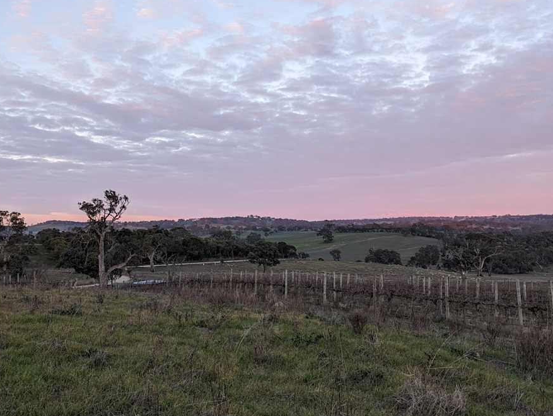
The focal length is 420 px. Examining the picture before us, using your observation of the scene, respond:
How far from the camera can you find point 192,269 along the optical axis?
203 ft

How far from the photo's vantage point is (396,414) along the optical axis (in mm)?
6462

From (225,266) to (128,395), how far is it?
60.0 m

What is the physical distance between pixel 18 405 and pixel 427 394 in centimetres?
582

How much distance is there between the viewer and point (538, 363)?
35.6ft

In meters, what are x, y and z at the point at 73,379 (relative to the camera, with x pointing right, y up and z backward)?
(-3.20, -2.69, -6.68)

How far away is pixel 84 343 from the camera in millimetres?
8842

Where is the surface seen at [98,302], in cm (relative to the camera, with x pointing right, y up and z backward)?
(-640, -337, -1505)

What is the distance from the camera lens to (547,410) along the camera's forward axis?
7515 millimetres

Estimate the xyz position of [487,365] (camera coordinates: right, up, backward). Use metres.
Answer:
(4.84, -3.62, -10.39)

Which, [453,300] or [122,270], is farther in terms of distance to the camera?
[122,270]

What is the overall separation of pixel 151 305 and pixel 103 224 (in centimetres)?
1994

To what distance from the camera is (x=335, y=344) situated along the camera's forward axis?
10.8 metres

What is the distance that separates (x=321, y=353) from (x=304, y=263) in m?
59.1

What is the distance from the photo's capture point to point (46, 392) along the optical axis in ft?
20.0

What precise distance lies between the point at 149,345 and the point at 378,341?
5.61 meters

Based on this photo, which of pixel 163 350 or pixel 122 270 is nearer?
pixel 163 350

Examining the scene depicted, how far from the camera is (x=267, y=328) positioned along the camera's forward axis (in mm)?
11788

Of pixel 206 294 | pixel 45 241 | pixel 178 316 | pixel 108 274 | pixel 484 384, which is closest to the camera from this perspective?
pixel 484 384

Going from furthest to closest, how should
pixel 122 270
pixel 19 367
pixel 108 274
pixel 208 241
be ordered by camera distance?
pixel 208 241 → pixel 122 270 → pixel 108 274 → pixel 19 367

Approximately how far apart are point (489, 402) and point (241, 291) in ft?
68.2

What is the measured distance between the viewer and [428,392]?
686 centimetres
